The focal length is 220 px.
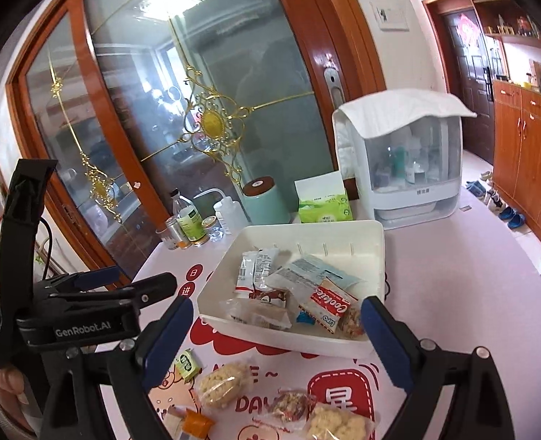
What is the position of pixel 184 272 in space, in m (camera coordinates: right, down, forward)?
(-0.252, 0.150, 0.603)

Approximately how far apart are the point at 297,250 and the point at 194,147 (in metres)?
0.426

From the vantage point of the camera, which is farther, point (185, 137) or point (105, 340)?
point (185, 137)

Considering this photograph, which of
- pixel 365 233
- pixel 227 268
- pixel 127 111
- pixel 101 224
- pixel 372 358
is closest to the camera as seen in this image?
pixel 372 358

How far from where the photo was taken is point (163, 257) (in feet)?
2.346

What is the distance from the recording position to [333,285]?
34.0 centimetres

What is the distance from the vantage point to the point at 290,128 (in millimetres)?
572

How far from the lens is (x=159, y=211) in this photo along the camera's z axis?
74.2 centimetres

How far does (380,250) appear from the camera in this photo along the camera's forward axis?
36.5 centimetres

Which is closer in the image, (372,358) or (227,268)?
(372,358)

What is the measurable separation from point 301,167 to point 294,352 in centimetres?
49.2

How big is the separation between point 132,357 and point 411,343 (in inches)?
4.20

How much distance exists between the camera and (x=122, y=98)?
53.0 cm

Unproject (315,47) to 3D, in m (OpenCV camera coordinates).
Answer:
(0.107, -0.431, 0.421)

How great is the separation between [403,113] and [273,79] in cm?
33.9

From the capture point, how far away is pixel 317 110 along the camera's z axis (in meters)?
0.534

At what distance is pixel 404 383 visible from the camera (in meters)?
0.055

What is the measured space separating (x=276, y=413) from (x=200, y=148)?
659 millimetres

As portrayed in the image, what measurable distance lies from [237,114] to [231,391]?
2.056ft

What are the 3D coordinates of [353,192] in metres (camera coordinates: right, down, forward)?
(0.232, -0.079, 0.589)

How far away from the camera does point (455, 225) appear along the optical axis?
15.59 inches

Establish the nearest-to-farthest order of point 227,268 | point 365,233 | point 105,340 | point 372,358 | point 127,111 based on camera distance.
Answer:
point 105,340 → point 372,358 → point 365,233 → point 227,268 → point 127,111

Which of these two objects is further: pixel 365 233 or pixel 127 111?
pixel 127 111
